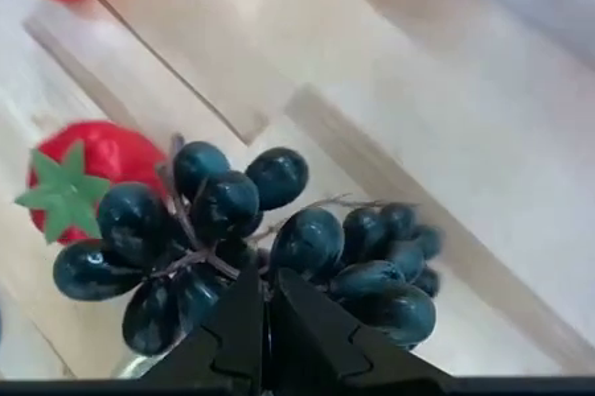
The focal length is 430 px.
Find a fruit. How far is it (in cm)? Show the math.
Position in the image: (94, 276)
Opposite edges: (53, 270), (142, 270)
Size in the image = 142 - 53 = 89 px
Real size ≈ 2.3 cm
Depth = focal length × real size / size in the image = 430 × 2.3 / 89 = 11.1 cm
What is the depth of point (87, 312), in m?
0.259
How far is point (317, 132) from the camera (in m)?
0.211
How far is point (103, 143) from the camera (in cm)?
18.7
